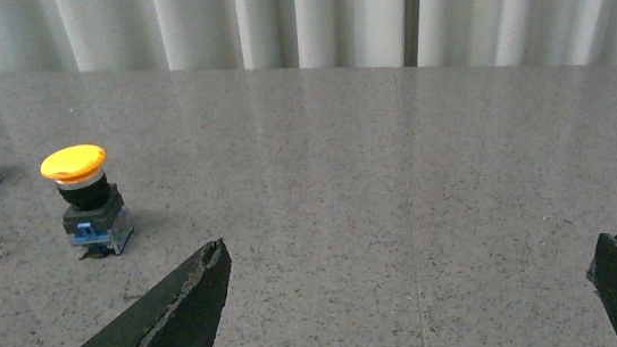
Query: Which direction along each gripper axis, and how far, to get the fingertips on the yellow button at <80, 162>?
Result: left 19.6 cm, then down 8.7 cm, then forward 17.8 cm
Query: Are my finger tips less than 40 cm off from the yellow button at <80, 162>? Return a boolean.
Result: true
